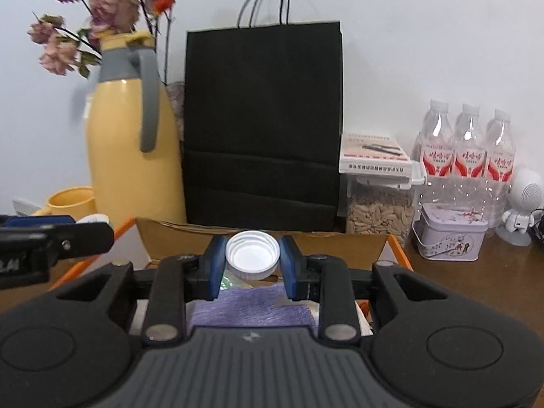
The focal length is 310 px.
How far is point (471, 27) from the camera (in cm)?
38.6
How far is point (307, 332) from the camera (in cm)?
5.6
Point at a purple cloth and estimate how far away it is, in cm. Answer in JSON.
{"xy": [252, 308], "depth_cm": 22.4}
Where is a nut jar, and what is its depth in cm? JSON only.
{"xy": [381, 211], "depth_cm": 40.1}
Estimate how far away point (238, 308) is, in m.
0.225
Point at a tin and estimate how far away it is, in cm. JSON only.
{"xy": [451, 236], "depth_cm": 36.7}
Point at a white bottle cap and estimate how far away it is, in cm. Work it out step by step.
Location: (252, 255)
Edges: (252, 230), (252, 281)
Size in the image = 281 - 230 = 51 px
Physical size ~ 2.1 cm
Distance = focal length * physical size / size in the image = 310 * 2.1 / 51 = 12.8 cm
